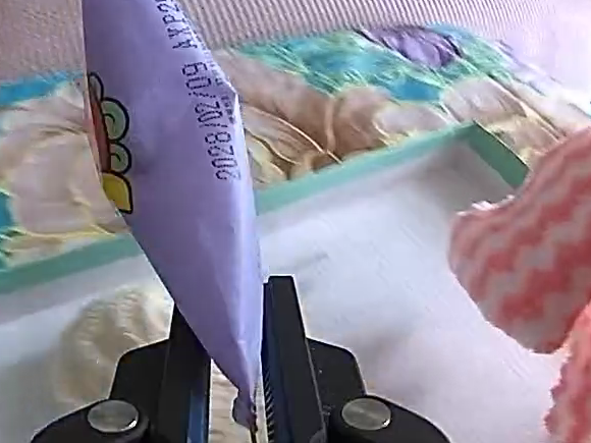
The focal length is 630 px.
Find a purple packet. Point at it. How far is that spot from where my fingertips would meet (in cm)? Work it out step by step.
Where the fingertips would meet: at (225, 299), depth ≈ 13.1 cm
Purple packet: at (164, 112), depth ≈ 9.0 cm
Ahead = object depth − fingertip depth = 9.0 − 13.1 = -4.1 cm
Right of the fingertips ≈ -0.9 cm
Down from the fingertips ≈ -3.8 cm
Straight-line distance = √(ahead² + right² + down²) = √((-4.1)² + (-0.9)² + (-3.8)²) = 5.7 cm
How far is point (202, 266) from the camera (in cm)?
8.9
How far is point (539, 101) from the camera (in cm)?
39.8
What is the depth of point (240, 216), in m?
0.092
